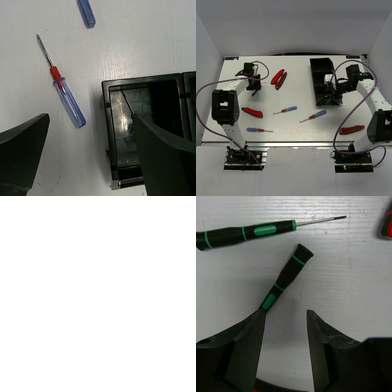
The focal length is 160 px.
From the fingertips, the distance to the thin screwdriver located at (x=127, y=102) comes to 170 mm.
